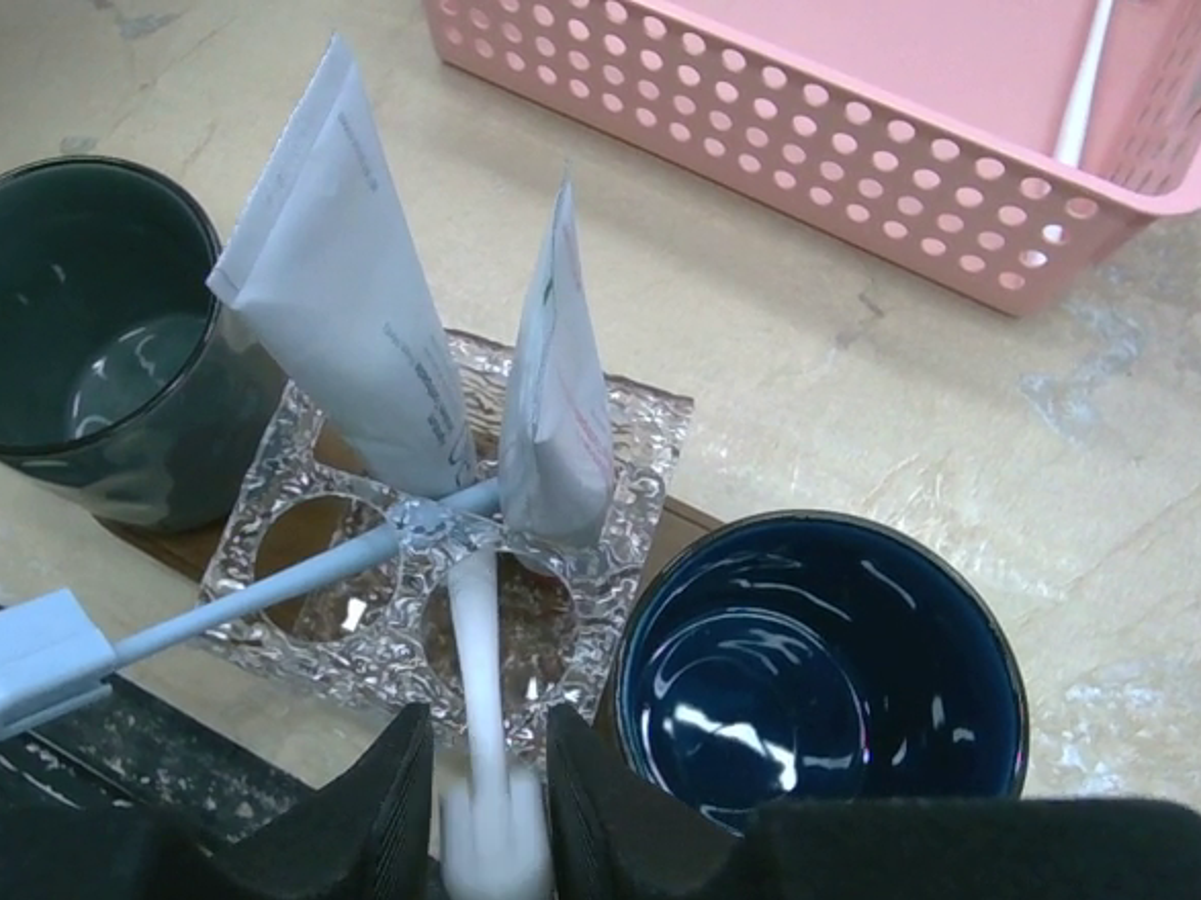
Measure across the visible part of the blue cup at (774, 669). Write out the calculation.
Physical size ≈ 8.7 cm
Endpoints: (616, 689), (1005, 640)
Apparent size = √((1005 − 616)² + (689 − 640)²) = 392 px
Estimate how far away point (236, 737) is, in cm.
31.2
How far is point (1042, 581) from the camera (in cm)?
30.8
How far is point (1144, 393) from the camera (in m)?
0.325
